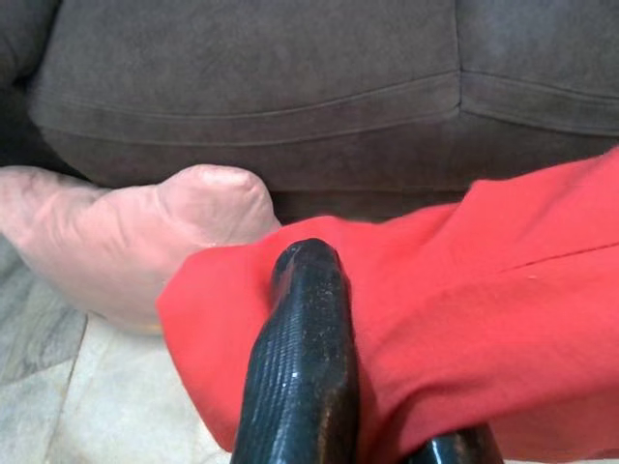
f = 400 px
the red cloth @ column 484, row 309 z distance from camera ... 59 millimetres.
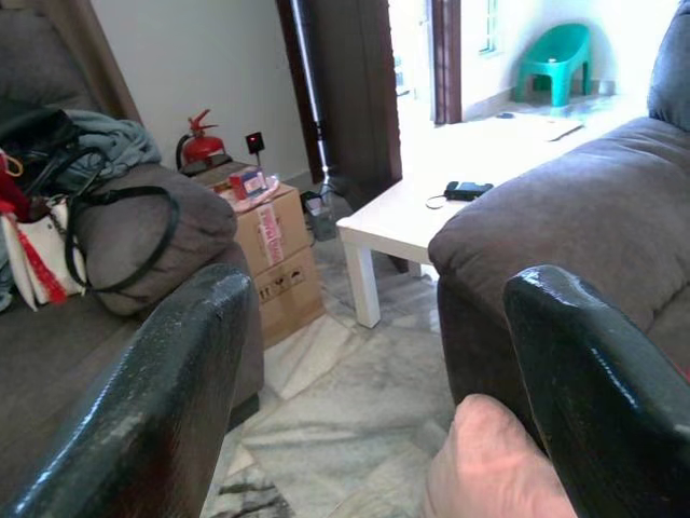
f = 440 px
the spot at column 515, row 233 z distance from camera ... 536 millimetres.
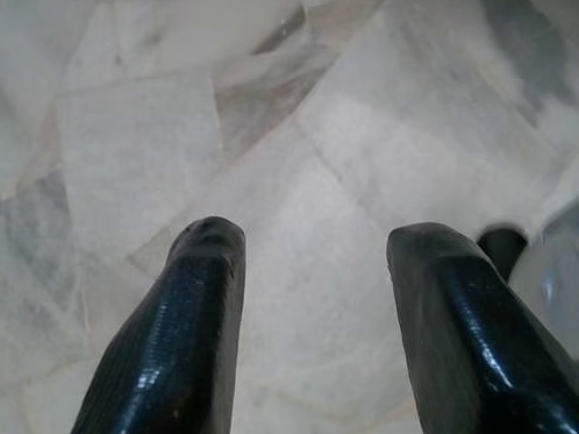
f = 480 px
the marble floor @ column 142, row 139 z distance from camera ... 738 millimetres.
